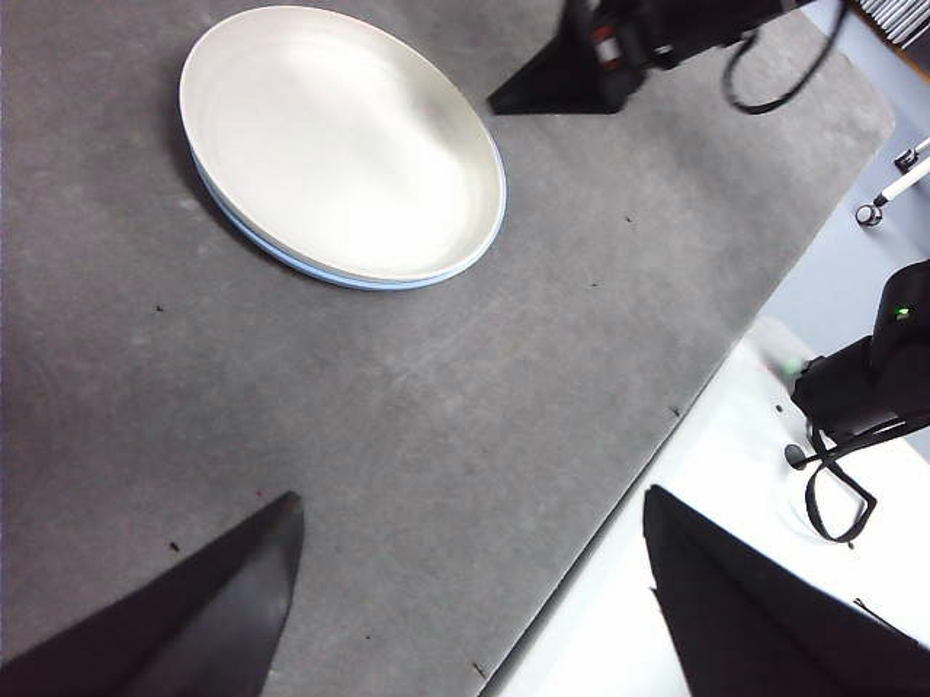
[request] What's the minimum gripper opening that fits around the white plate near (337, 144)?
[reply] Around 21 cm across.
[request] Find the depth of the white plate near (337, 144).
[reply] It's roughly 44 cm from the lens.
